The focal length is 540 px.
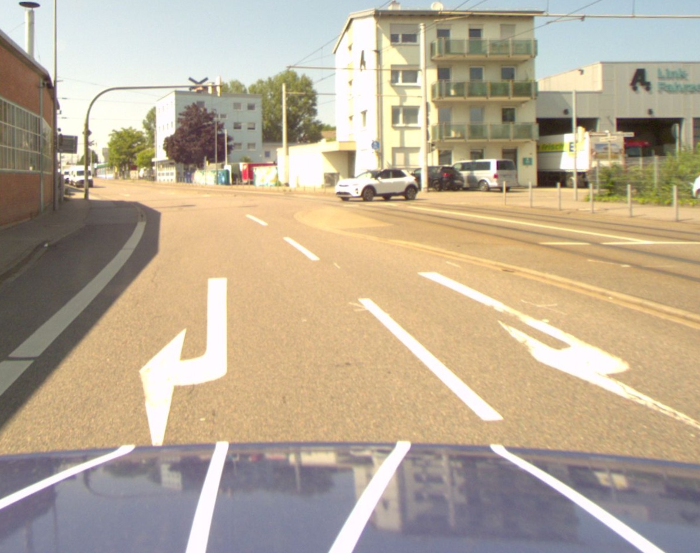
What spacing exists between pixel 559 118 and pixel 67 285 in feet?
143

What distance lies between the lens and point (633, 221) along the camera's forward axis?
17.0 meters

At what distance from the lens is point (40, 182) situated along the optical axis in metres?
16.6

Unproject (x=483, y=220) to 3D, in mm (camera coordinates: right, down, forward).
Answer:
(3689, -1759, 17046)

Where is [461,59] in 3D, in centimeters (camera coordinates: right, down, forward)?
(717, -1450, 3637)

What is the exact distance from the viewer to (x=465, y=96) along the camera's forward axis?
35875mm

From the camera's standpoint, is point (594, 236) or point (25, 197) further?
point (25, 197)

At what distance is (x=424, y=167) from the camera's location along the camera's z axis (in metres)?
32.2

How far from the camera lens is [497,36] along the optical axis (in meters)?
37.0

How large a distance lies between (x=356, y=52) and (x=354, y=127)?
567 centimetres

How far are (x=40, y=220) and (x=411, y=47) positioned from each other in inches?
1090

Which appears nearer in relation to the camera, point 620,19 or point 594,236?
point 594,236

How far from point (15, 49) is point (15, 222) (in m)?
5.00

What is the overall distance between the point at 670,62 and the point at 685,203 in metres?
27.4

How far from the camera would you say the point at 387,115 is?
3593 cm

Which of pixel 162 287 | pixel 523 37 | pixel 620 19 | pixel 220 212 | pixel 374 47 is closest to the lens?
pixel 162 287

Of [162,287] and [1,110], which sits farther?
[1,110]

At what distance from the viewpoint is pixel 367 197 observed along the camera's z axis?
2484 cm

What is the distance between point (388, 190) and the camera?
83.3 ft

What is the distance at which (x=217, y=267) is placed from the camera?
9.27 m

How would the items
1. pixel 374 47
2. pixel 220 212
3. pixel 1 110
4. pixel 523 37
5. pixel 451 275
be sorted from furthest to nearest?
1. pixel 523 37
2. pixel 374 47
3. pixel 220 212
4. pixel 1 110
5. pixel 451 275

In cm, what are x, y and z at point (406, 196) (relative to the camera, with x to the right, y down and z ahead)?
(241, -382, 2607)

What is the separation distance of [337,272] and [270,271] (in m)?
1.09
